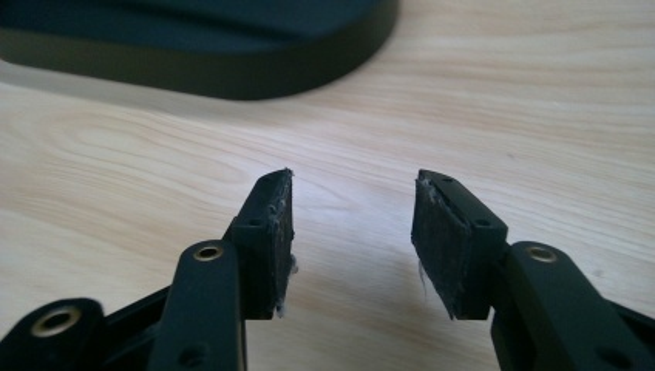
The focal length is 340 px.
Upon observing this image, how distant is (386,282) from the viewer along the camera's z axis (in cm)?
11.6

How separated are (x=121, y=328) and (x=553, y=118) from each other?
0.17m

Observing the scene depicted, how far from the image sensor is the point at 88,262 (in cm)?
13.1

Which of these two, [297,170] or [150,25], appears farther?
[150,25]

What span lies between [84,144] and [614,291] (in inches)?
8.94

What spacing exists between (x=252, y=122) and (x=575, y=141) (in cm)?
14.1

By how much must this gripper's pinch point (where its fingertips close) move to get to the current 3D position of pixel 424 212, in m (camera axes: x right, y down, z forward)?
(0.018, 0.001, -0.020)

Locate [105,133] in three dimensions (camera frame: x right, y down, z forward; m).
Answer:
(-0.111, -0.026, 0.168)

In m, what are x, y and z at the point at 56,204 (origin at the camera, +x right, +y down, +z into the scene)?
(-0.120, 0.009, 0.148)

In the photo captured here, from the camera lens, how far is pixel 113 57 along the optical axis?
16.9 centimetres

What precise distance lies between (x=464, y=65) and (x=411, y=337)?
0.13 metres

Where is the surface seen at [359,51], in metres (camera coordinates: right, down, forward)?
(0.016, -0.065, 0.164)

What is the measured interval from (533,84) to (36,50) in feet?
0.86

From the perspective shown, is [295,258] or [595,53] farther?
[595,53]

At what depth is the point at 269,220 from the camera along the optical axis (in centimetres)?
7.4

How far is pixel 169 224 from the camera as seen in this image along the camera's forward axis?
0.14 m

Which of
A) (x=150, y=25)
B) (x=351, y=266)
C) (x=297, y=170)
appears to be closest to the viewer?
(x=351, y=266)

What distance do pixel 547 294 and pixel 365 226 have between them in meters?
0.07

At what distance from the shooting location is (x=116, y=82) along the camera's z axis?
187 millimetres

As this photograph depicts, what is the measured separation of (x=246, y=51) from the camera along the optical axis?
0.480 feet

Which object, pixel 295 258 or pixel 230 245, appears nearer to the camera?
pixel 230 245

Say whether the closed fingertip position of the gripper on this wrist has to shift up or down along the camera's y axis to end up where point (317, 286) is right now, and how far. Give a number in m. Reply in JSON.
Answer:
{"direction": "down", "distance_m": 0.029}

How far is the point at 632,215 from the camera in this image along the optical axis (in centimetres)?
12.0

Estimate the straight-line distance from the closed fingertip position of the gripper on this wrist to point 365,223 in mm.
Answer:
19

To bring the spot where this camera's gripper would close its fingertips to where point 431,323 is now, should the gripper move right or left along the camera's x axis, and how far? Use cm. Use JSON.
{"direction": "right", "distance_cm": 2.5}

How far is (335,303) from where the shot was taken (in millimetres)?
114

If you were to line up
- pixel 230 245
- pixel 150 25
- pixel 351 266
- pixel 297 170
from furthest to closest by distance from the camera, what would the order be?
pixel 150 25 > pixel 297 170 > pixel 351 266 > pixel 230 245
